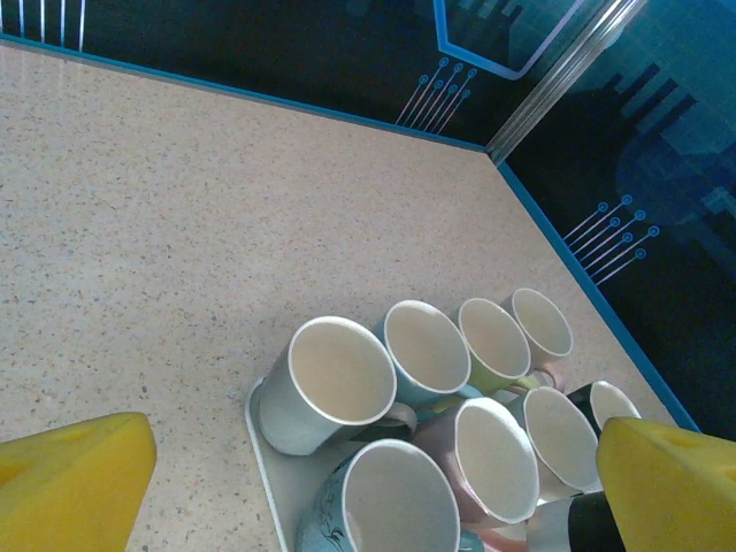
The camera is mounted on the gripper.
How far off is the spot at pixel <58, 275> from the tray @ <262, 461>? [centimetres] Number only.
21.7
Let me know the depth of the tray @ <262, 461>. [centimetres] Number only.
33.7
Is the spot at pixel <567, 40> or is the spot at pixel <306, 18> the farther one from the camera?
spot at pixel <567, 40>
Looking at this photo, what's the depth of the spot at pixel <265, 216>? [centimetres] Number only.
50.4
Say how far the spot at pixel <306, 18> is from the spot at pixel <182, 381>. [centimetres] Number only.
51.4
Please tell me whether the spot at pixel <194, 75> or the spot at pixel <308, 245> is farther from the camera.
spot at pixel <194, 75>
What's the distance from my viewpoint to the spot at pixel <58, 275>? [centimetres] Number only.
34.9
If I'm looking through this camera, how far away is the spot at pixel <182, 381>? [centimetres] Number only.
34.8
